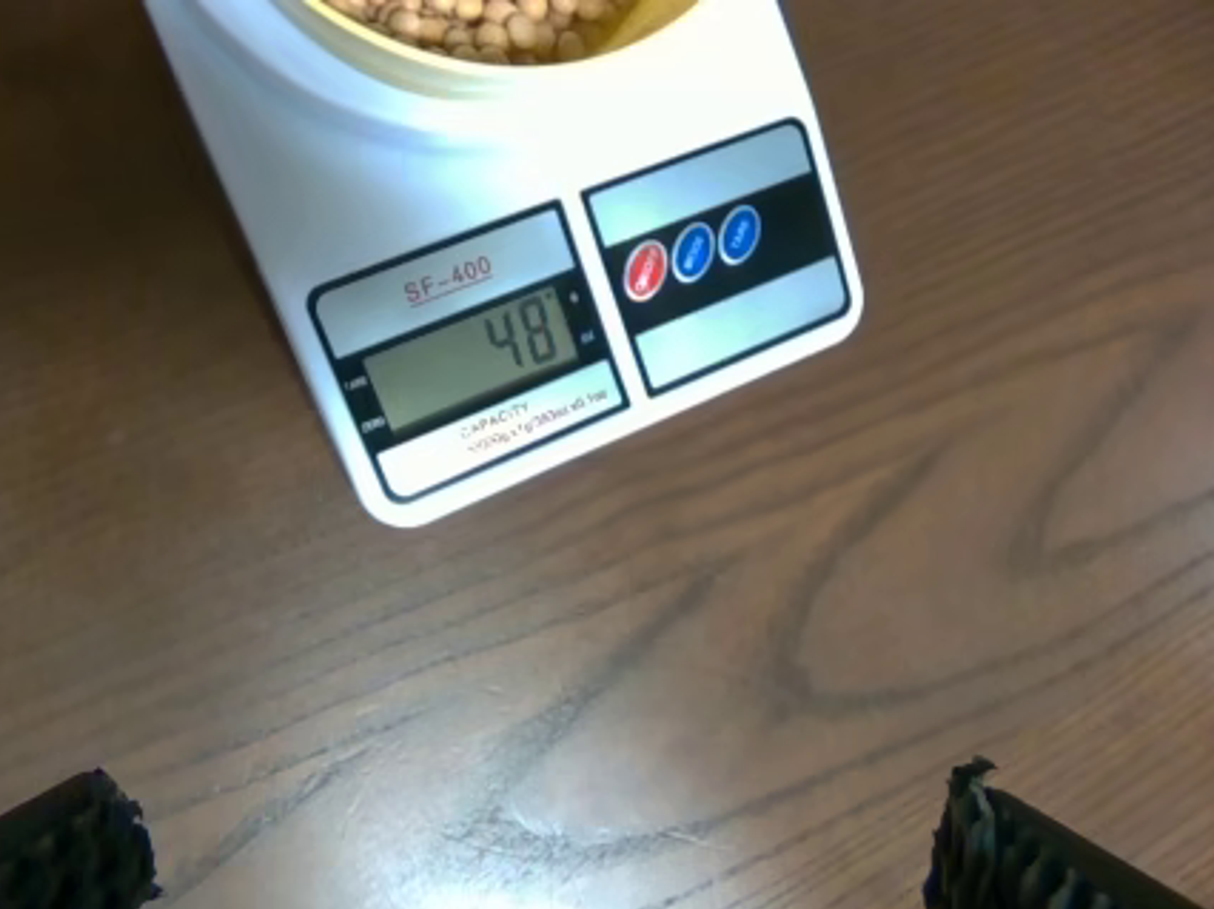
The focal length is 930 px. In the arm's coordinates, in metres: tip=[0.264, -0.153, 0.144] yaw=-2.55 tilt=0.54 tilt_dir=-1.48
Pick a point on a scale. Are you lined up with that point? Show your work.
Scale: pixel (548, 237)
Where the gripper would land: (381, 649)
Gap right in the picture ~ 0.037 m
Gap up in the picture ~ 0.104 m
Picture right, in the arm's axes = (cos(yaw), sin(yaw)) = (cos(-2.55), sin(-2.55)) = (-0.830, -0.558)
Picture up, in the arm's axes = (-sin(yaw), cos(yaw)) = (0.558, -0.830)
Move = gap right * picture right + gap up * picture up = 0.037 * (-0.830, -0.558) + 0.104 * (0.558, -0.830) = (0.027, -0.107) m
New position = tip + move = (0.264, -0.153) + (0.027, -0.107) = (0.291, -0.260) m
Length of the move = sqrt(0.027**2 + (-0.107)**2) = 0.110 m
Lined up (within 0.02 m)? 0.110 >= 0.02, so no
